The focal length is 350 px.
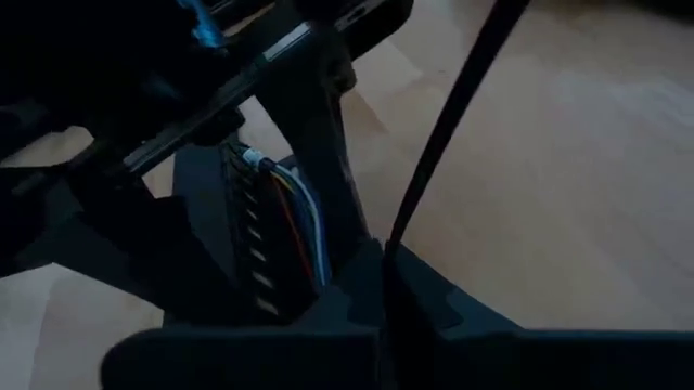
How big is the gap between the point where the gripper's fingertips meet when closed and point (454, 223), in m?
0.079

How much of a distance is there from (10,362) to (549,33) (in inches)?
15.91

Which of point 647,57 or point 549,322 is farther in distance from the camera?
point 647,57

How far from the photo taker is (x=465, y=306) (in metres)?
0.066

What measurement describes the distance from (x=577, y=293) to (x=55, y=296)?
317mm

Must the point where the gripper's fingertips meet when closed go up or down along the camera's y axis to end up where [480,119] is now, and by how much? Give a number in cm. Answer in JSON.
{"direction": "up", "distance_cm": 6.3}

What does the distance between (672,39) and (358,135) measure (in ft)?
0.595

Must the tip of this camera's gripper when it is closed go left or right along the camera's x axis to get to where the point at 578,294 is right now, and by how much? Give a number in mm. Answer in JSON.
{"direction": "right", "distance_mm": 82}

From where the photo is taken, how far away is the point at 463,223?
6.89 inches

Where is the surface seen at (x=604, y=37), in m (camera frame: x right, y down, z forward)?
(0.151, -0.095, 0.207)

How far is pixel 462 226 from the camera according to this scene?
0.174 m

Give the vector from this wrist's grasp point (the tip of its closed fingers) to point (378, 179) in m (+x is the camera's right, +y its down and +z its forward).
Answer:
(0.006, -0.028, 0.097)

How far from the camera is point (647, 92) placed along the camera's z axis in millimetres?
179

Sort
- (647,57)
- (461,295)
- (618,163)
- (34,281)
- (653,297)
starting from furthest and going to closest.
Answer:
(34,281), (647,57), (618,163), (653,297), (461,295)

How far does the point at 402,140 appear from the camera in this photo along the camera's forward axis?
216 millimetres

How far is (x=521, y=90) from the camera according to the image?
207mm

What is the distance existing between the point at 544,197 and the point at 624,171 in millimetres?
37

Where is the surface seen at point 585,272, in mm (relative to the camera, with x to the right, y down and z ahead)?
(98, 32, 146)

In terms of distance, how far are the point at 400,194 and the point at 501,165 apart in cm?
5.5

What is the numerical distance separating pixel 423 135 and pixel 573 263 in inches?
4.10

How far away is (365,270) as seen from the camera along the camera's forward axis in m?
0.083

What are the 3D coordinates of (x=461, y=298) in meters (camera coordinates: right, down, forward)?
(0.022, 0.020, 0.069)

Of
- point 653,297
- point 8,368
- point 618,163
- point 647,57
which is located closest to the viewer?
point 653,297

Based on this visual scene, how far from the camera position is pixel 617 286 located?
140mm

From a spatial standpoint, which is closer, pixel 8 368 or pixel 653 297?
pixel 653 297

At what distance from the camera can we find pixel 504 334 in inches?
1.48

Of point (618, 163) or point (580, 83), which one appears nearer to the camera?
point (618, 163)
